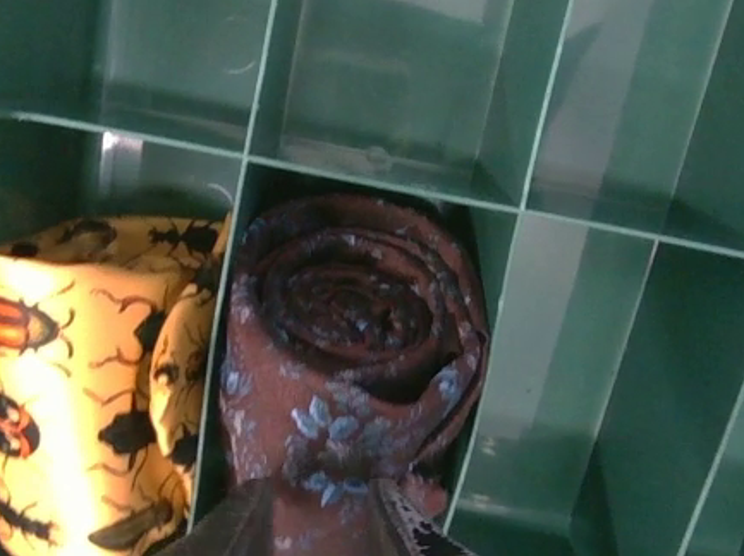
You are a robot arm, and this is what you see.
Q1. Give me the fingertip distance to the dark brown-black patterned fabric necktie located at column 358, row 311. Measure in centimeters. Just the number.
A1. 4.3

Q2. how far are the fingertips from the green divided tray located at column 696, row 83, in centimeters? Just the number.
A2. 16.1

